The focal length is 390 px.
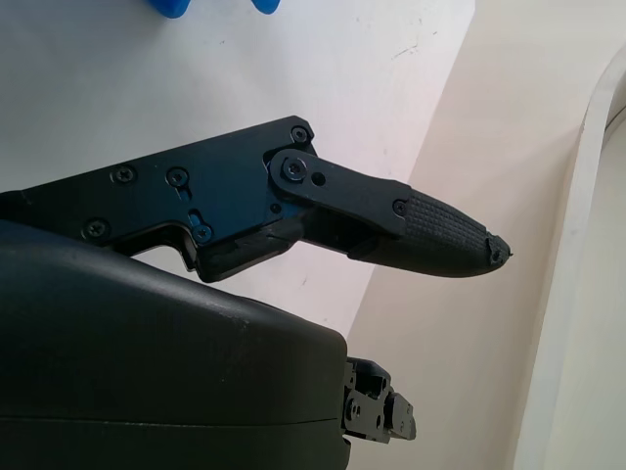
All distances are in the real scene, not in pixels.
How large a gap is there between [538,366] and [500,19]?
659mm

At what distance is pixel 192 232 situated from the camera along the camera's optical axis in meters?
0.078

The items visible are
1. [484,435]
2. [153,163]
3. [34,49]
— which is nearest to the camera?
[153,163]

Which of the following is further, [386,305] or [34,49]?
[386,305]

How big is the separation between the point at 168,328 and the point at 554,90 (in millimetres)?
804

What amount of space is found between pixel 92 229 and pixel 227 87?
21.6cm

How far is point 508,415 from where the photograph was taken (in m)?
0.544

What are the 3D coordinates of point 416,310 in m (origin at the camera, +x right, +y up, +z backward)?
(0.153, -0.120, -0.618)

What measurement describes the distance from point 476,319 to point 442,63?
40.4cm

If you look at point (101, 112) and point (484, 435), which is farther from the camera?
point (484, 435)

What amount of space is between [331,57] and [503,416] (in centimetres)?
53.0

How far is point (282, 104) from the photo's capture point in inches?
12.33

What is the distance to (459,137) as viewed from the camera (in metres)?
0.695

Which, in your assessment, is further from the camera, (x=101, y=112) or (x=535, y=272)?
(x=535, y=272)

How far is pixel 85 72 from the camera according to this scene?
0.187 meters

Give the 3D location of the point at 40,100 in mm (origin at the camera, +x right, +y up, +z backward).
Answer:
(-128, 62, -174)

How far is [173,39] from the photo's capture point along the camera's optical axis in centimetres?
22.2

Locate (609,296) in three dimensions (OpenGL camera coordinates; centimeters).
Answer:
(44.1, -9.2, -58.2)

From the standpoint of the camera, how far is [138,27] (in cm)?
20.4

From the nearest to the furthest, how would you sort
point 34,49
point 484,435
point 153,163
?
point 153,163, point 34,49, point 484,435

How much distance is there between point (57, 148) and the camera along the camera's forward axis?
0.601ft

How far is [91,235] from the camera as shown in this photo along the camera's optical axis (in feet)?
0.235

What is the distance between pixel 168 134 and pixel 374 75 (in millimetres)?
275
